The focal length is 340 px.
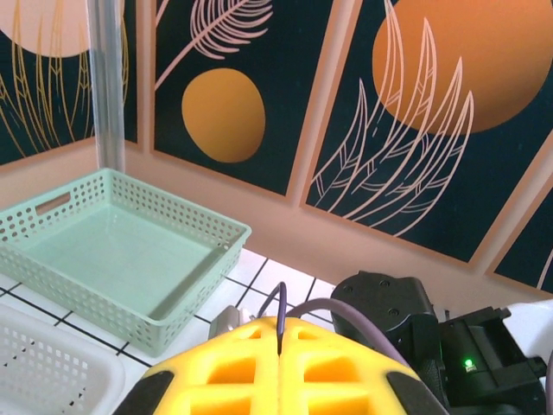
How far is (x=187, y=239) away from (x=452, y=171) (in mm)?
485

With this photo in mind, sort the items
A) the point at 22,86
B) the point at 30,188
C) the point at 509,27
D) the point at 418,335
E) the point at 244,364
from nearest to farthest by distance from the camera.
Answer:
the point at 244,364 → the point at 418,335 → the point at 509,27 → the point at 22,86 → the point at 30,188

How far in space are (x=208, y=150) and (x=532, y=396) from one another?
23.92 inches

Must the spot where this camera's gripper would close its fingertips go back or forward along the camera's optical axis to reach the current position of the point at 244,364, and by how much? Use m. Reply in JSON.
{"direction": "back", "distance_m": 0.023}

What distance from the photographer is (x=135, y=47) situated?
0.649 meters

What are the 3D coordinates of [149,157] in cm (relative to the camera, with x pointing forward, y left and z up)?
(75.2, 27.6, 11.4)

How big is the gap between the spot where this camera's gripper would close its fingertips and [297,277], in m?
0.562

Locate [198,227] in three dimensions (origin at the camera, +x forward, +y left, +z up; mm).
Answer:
(650, 145, -35)

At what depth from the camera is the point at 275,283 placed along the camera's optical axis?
2.037 feet

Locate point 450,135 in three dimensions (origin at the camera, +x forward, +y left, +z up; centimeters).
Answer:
(52.4, -27.1, 11.4)

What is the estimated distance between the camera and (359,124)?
0.566 m

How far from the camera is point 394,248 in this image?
0.638 meters

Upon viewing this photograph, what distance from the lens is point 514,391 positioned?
231 mm

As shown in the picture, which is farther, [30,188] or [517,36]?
[30,188]

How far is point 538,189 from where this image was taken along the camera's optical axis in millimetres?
512

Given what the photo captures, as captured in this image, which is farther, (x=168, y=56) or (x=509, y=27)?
(x=168, y=56)

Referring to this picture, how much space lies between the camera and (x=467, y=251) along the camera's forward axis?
59.0 centimetres

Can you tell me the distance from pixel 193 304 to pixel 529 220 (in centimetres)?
53.5

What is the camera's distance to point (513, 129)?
19.33 inches

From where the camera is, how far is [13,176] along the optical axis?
58.7 cm

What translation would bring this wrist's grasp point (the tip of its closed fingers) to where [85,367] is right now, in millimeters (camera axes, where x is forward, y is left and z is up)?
(244, 190, -123)

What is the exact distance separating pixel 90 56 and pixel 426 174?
65.2cm

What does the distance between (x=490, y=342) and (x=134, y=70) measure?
71.4cm

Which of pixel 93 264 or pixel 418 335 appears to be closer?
pixel 418 335

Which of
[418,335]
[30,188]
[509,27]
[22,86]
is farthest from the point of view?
[30,188]

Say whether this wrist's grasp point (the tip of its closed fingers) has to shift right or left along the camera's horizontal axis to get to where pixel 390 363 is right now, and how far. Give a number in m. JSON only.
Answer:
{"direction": "right", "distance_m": 0.021}

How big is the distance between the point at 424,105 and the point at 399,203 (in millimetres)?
170
